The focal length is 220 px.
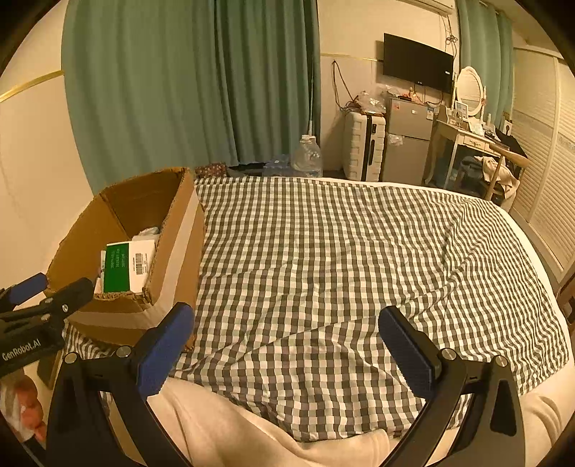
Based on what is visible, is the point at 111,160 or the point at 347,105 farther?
the point at 347,105

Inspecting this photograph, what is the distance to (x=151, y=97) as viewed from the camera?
2.607 ft

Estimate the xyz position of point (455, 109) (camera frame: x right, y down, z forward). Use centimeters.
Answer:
(148.5, -116.4, 126.6)

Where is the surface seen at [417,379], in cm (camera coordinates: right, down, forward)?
(4.9, 5.2, 6.1)

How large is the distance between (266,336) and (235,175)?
1736 mm

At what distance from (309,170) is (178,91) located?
1.063 m

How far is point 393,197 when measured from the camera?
0.473 meters

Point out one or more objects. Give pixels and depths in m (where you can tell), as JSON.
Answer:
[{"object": "bare bedspread", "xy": [341, 251], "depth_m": 0.376}, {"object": "small fridge", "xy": [407, 140], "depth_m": 1.393}, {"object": "water bottle", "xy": [307, 156]}, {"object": "box", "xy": [172, 251], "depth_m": 0.232}, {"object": "suitcase", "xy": [362, 147], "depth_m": 1.489}, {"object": "dressing table", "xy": [470, 140]}]

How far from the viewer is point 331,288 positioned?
1.056 ft

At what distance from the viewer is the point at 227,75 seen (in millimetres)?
1513

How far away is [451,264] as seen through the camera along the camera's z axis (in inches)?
12.99

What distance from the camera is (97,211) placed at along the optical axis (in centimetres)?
29.9

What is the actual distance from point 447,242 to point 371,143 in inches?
52.80

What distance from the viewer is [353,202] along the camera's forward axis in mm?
480

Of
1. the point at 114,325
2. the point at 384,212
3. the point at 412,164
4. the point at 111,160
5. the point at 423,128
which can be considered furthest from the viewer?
the point at 412,164

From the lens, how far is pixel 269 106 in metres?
1.726

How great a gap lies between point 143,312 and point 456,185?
206.6cm

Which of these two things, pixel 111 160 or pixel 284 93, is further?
pixel 284 93
